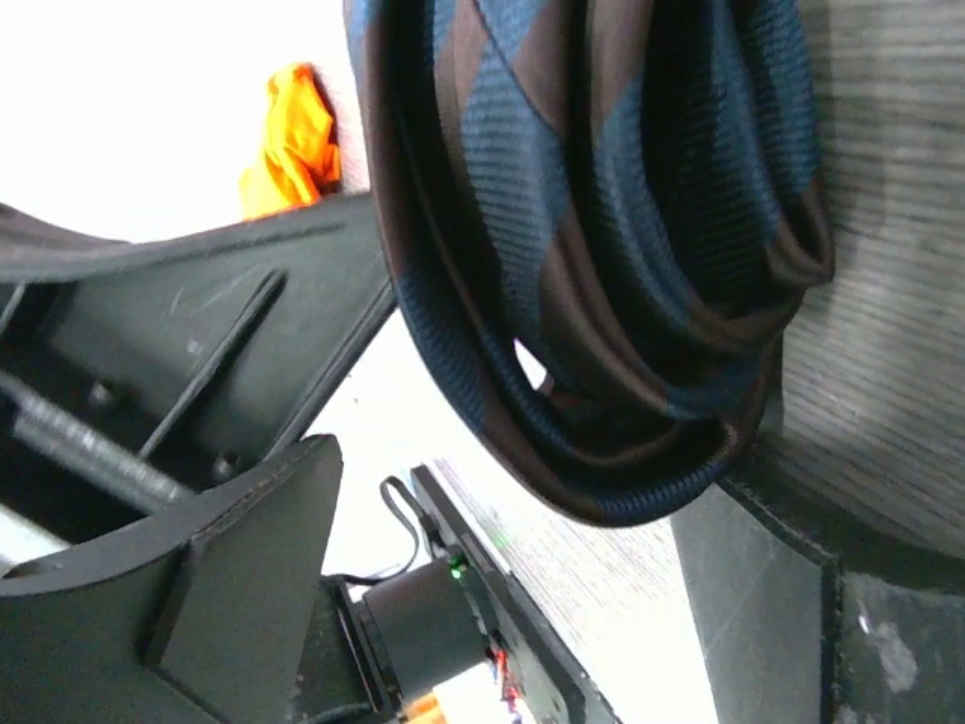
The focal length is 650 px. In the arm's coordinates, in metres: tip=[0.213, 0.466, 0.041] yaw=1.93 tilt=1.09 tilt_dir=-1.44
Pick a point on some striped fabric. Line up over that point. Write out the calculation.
Striped fabric: pixel (594, 142)
Where the gripper would land: (635, 398)
Offset right in the image: about 0.030 m (as if seen from straight overhead; perspective puts the point's pixel left of the landing spot)
Offset up in the image: about 0.079 m
Image right, in the arm's axes = (cos(yaw), sin(yaw)) = (cos(1.93), sin(1.93)) = (-0.352, 0.936)
Image up, in the arm's axes = (-sin(yaw), cos(yaw)) = (-0.936, -0.352)
Move = offset right * image right + offset up * image up = 0.030 * (-0.352, 0.936) + 0.079 * (-0.936, -0.352) = (-0.085, 0.000) m
Target = tip + move = (0.213, 0.466) + (-0.085, 0.000) = (0.128, 0.466) m
Length of the move = sqrt((-0.085)^2 + 0.000^2) = 0.085 m
Already lined up (within 0.02 m)? 0.085 >= 0.02, so no
